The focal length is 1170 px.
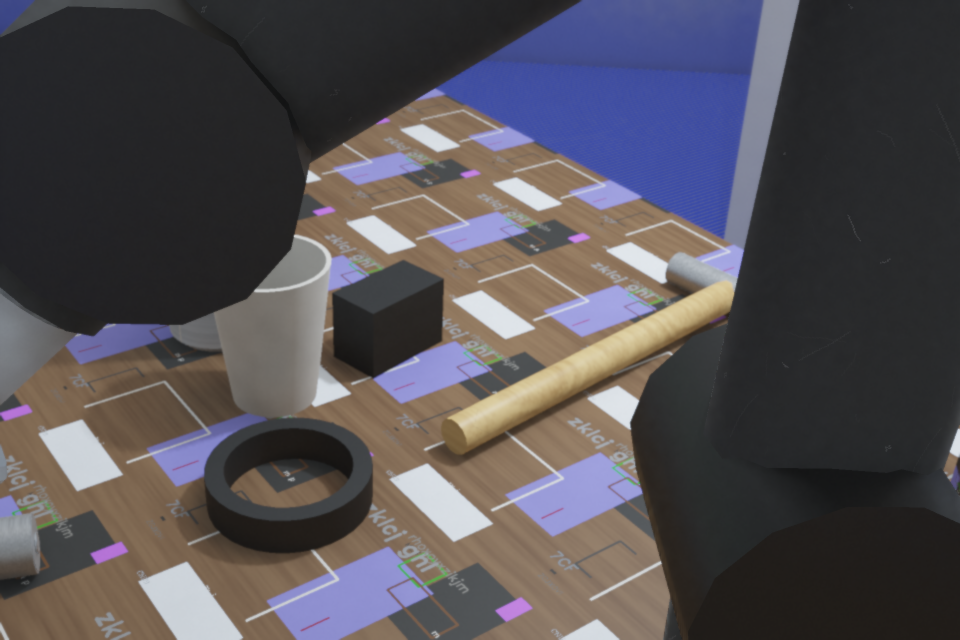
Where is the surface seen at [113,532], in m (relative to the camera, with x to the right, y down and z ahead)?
(-0.210, 0.122, 0.669)

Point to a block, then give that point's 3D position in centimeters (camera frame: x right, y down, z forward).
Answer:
[387, 318], at (-6.4, -0.1, 80.3)

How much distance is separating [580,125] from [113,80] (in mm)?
3074

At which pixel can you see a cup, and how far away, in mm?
[278,334], 732 mm

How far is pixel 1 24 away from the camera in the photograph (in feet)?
12.487

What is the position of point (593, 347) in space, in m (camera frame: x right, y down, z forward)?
(0.079, 0.019, 0.817)

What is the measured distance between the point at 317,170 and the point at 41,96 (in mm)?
795

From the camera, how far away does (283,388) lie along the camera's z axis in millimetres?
759

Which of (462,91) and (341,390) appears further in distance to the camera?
(462,91)

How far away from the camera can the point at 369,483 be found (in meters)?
0.685

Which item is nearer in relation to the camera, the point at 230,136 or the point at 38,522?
the point at 230,136

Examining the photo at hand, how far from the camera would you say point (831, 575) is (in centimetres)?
35.7

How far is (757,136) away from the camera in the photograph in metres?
2.365

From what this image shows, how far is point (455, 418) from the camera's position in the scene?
736 millimetres

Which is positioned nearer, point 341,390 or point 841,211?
point 841,211

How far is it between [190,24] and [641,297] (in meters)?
0.646

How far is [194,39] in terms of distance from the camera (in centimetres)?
32.6

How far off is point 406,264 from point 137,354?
0.202 metres

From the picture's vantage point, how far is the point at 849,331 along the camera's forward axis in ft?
1.105
